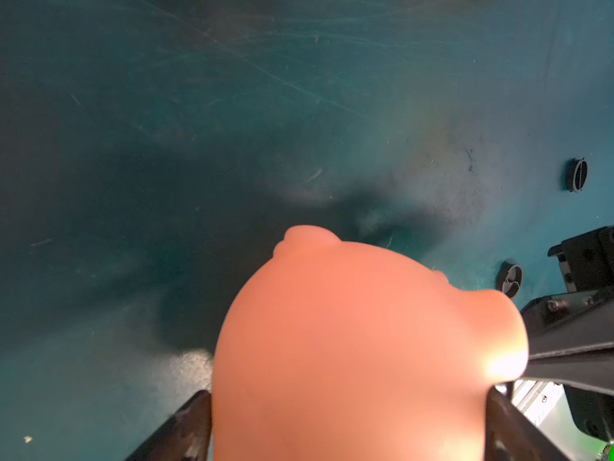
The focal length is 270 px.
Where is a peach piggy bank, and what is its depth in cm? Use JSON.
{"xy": [361, 357], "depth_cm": 8.0}
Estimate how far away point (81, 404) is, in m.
0.115
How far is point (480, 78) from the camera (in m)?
0.196
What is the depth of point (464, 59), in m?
0.185
